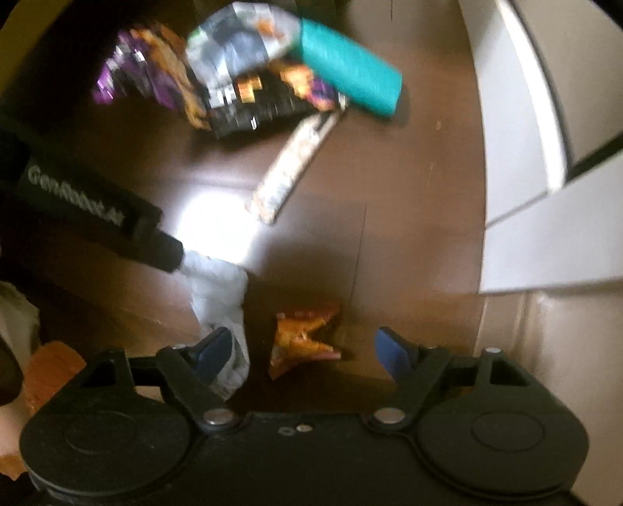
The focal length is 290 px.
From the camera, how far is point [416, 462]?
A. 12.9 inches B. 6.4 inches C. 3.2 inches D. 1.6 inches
D
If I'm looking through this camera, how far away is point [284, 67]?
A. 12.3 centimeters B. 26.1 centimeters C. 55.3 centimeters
B
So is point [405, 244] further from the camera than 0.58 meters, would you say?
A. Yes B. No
B
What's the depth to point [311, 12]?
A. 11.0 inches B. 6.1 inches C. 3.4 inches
A
